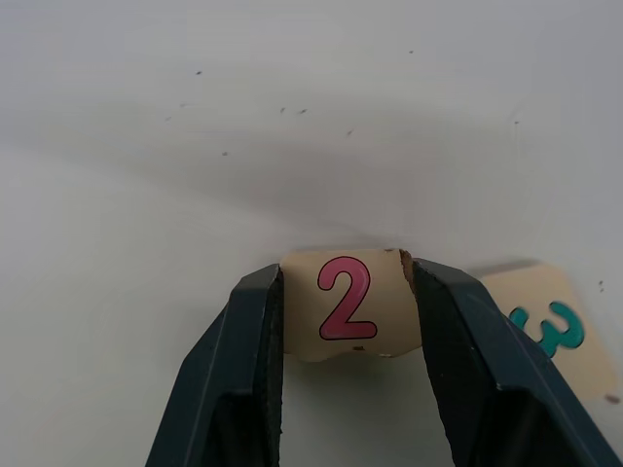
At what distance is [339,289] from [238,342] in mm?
40

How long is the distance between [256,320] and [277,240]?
0.151 ft

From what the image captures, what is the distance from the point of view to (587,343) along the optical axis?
4.08 inches

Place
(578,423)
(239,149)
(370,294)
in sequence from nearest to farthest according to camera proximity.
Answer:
(578,423) < (370,294) < (239,149)

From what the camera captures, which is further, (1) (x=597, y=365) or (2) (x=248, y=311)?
(1) (x=597, y=365)

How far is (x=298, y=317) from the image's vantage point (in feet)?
0.321

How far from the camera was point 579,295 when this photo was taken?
0.367 ft

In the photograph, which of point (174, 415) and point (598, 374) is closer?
point (174, 415)

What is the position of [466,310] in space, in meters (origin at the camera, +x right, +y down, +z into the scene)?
(0.028, 0.014, 0.069)

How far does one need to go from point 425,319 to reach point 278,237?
0.048 meters

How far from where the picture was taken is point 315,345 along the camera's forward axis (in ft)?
0.316

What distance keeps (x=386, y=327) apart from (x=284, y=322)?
26mm

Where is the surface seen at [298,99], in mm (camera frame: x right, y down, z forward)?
(-5, -48, 139)

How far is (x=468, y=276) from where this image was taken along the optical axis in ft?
0.259

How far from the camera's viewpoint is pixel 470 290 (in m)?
0.073

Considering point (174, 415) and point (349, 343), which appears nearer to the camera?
point (174, 415)

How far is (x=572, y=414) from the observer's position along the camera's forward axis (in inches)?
2.19

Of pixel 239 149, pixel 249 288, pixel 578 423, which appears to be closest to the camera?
pixel 578 423

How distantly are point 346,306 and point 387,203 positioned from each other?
0.039 m

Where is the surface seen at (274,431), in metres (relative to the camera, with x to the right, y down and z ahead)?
(-0.007, 0.036, 0.068)

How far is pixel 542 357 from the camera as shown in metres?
0.062

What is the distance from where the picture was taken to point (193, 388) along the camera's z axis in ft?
0.197
